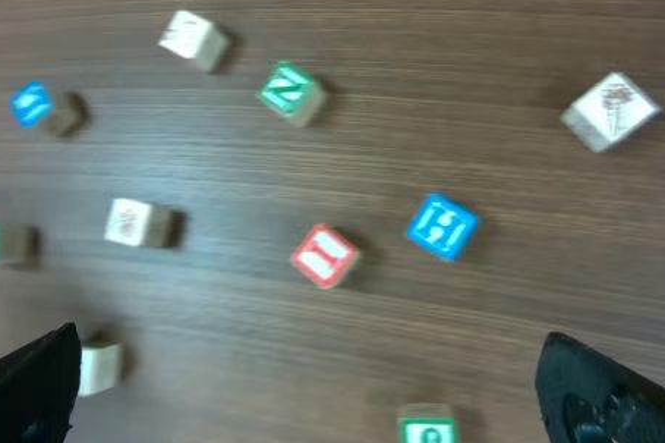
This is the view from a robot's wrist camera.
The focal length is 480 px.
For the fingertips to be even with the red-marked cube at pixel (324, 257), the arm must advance 17.8cm.
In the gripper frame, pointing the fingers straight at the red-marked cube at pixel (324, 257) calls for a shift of 0.8cm right and 9.5cm down.
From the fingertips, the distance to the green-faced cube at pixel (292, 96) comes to 24.1cm.
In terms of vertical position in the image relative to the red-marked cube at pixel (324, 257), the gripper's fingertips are further down.
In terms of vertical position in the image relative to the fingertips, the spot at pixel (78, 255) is further up.
